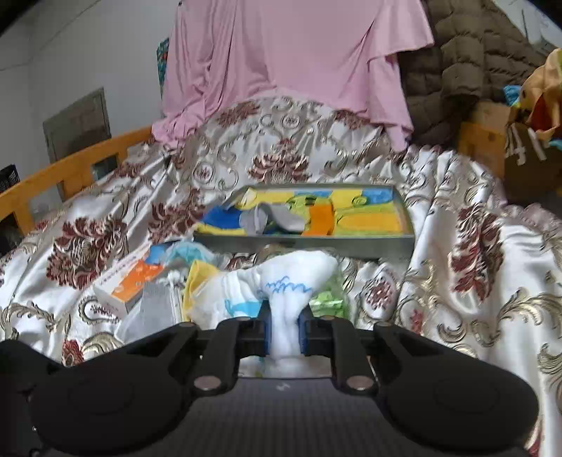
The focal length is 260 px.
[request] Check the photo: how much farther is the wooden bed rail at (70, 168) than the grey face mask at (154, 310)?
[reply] 31.9 centimeters
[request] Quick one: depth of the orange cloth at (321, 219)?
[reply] 43.4 centimeters
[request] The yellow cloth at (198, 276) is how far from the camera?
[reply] 24.1 centimeters
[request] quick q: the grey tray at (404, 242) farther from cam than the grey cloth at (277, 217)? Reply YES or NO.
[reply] NO
